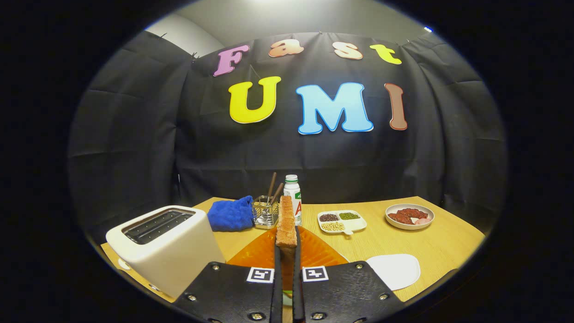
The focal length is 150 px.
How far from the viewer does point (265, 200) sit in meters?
0.55

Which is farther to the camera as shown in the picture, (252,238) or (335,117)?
(335,117)

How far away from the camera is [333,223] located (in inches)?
18.22

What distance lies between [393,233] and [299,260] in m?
0.48

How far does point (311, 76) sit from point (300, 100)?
0.597 ft

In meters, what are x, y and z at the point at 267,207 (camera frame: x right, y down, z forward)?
(-0.069, 0.183, 0.498)

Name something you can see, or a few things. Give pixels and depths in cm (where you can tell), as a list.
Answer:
- divided dish (342, 222): 46.7 cm
- orange mat (261, 252): 8.9 cm
- bottle (296, 198): 45.2 cm
- white tray (397, 271)

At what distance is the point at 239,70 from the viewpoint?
78.5 cm

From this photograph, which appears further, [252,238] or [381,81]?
[381,81]

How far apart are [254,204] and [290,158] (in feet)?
1.08

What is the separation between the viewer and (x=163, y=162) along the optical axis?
77.8cm

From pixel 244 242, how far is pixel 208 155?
25.87 inches

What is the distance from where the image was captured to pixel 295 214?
17.97 inches

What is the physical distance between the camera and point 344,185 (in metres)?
0.69

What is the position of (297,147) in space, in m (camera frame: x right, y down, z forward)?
(0.051, -0.077, 0.725)

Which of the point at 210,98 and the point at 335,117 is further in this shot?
the point at 210,98

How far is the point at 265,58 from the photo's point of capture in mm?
748

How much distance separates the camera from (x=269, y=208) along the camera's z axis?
1.632 ft
